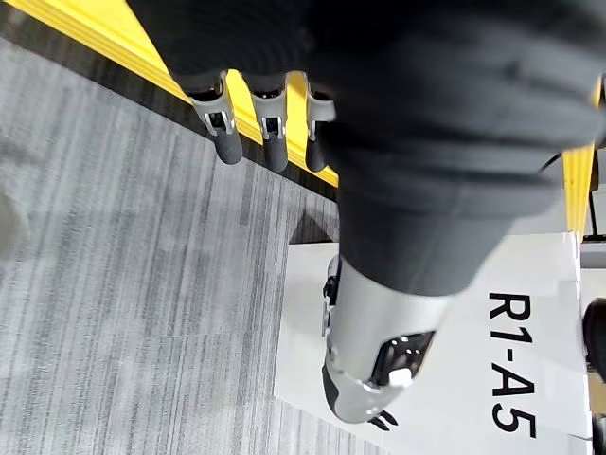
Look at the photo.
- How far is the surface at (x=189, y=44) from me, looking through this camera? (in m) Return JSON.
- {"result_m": 0.061}
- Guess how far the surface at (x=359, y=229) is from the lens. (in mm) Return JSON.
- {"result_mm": 74}
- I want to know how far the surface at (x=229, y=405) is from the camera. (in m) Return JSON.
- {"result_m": 0.688}
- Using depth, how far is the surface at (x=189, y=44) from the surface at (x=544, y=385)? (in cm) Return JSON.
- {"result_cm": 56.9}
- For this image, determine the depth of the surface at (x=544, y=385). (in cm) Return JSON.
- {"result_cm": 41.6}
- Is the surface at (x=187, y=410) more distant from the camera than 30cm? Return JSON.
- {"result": true}
